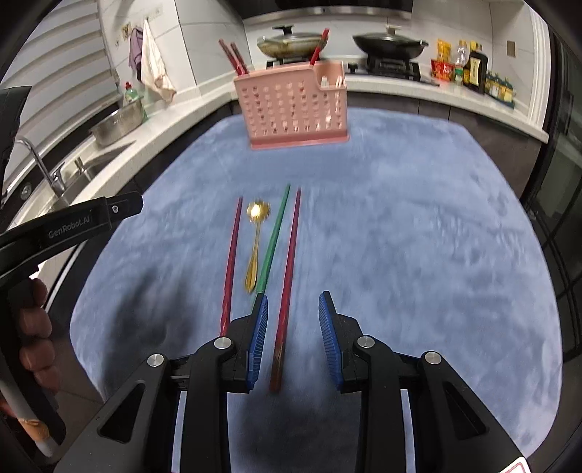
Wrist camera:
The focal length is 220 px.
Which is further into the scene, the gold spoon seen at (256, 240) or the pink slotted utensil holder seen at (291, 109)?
Farther: the pink slotted utensil holder

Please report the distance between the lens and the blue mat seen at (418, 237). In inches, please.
8.7 inches.

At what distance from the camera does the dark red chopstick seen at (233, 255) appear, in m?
Roughly 0.241 metres from the viewpoint.

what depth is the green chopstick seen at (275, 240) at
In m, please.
0.245 metres.

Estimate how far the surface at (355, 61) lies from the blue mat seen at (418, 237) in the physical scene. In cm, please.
The distance is about 119.6 centimetres.

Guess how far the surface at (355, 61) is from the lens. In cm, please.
87.9 centimetres, roughly.

